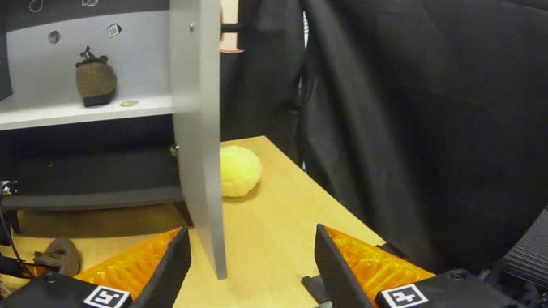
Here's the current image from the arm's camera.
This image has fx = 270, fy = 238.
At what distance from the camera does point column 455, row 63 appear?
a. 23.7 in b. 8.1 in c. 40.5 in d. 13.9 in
a.
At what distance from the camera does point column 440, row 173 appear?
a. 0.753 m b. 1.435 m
a.
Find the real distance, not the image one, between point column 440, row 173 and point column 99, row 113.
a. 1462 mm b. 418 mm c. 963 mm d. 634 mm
c.
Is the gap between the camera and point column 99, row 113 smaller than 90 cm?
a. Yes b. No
a.
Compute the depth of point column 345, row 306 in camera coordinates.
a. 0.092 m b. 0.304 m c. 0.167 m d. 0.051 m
a.
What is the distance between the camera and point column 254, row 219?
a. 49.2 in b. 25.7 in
b.
